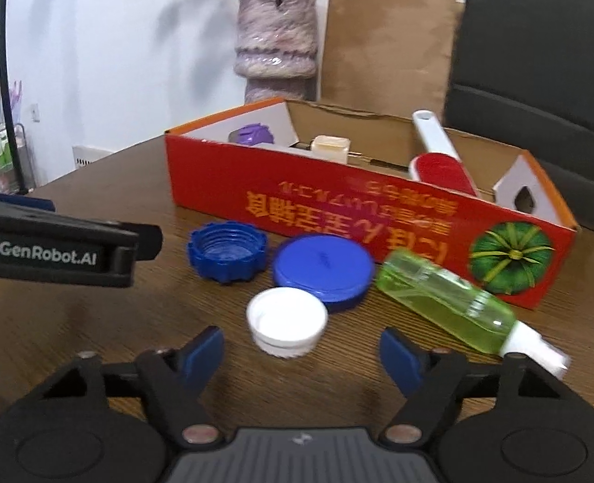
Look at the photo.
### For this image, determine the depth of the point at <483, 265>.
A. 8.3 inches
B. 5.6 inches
A

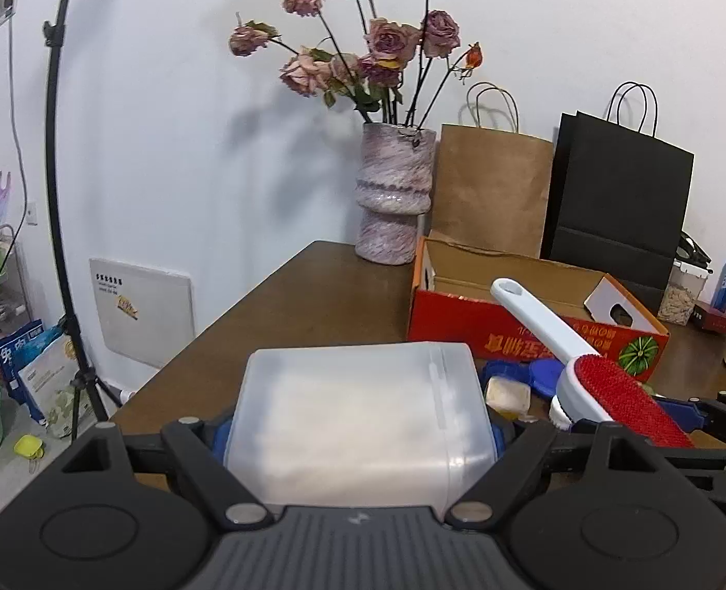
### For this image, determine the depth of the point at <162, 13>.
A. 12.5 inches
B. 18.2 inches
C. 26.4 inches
C

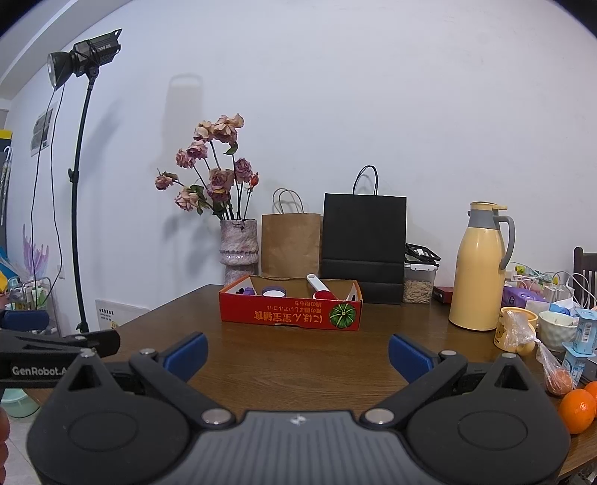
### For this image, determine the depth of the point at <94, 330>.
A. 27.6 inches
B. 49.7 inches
B

